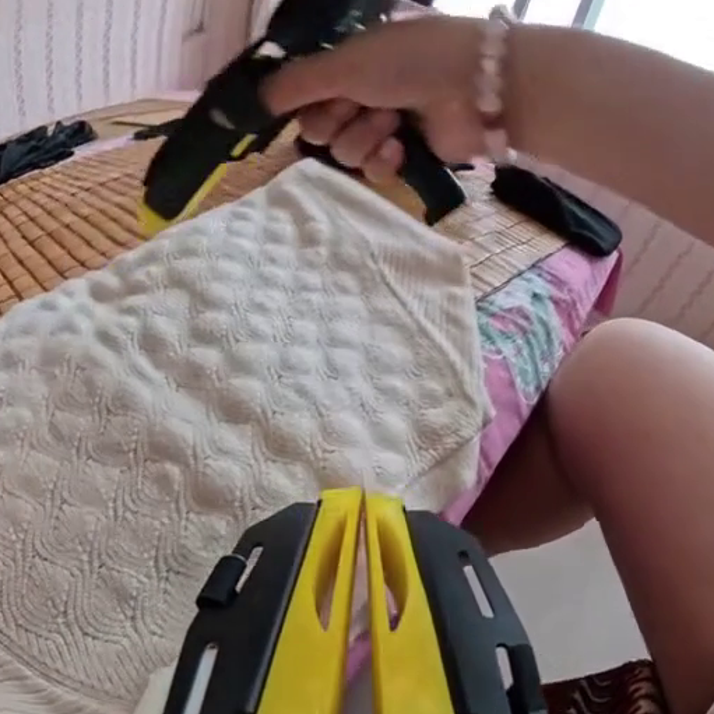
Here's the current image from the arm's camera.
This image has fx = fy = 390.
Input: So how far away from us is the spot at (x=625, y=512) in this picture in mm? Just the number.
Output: 299
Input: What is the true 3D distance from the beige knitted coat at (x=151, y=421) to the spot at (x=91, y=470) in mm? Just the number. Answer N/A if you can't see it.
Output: 51
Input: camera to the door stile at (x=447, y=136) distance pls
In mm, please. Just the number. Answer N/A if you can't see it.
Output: N/A
